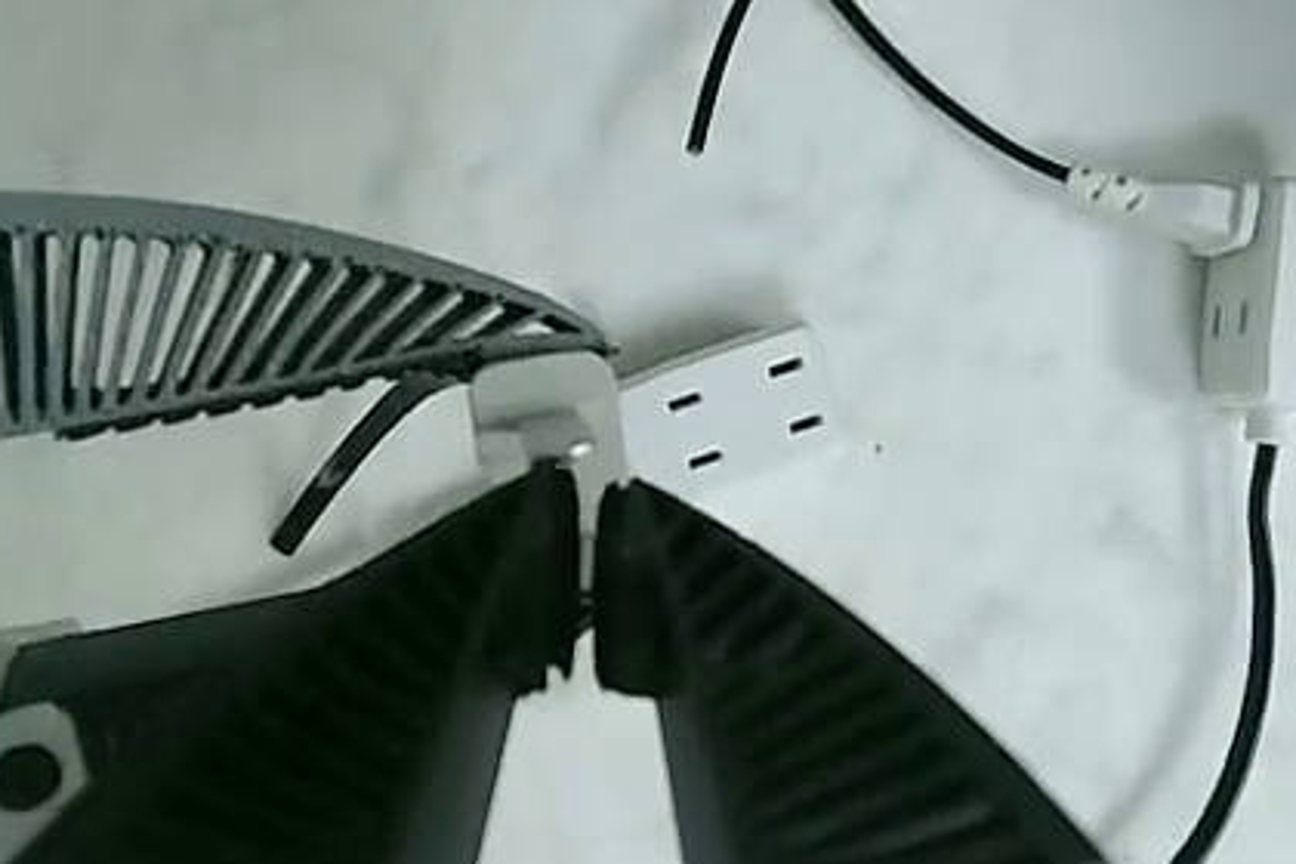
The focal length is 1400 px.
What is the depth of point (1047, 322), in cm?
30.9
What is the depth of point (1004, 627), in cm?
30.2
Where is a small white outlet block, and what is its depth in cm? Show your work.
Location: (732, 415)
Edges: (703, 351), (747, 472)
Size in the image = √((747 - 703)² + (472 - 351)²) = 129 px
Actual size ≈ 2.7 cm
Depth = focal length · actual size / size in the image = 1400 · 2.7 / 129 = 29.3 cm
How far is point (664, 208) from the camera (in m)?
0.300
